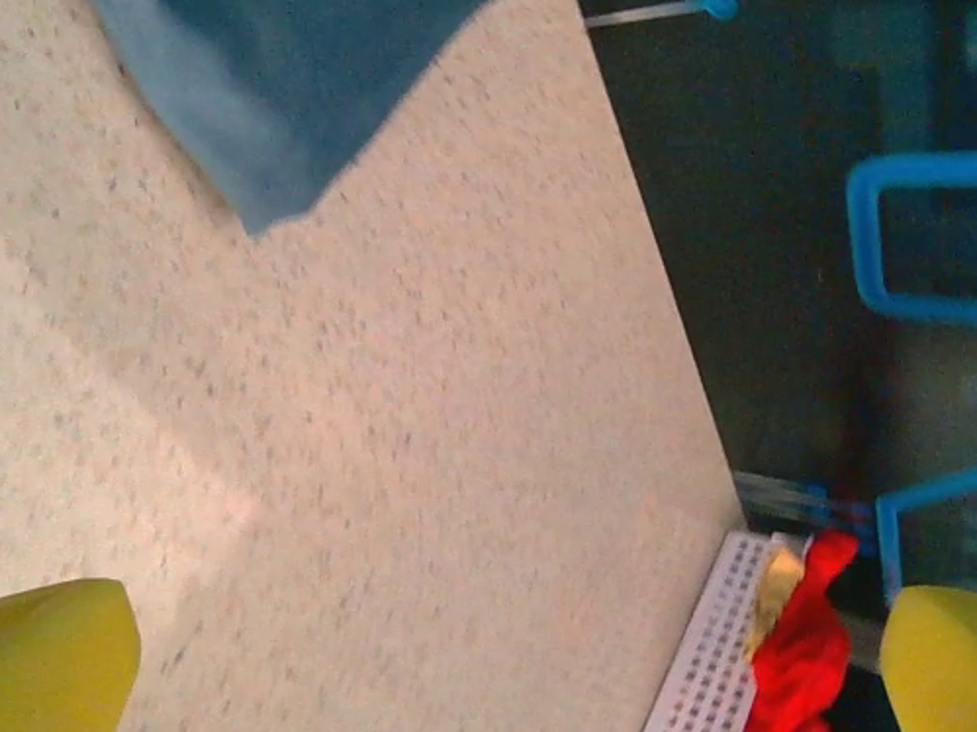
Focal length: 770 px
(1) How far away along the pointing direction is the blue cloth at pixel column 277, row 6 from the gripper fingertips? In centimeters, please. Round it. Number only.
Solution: 21
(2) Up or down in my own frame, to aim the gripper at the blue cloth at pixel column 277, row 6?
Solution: up
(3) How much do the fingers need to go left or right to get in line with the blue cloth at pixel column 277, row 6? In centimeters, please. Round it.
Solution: 8 to the left
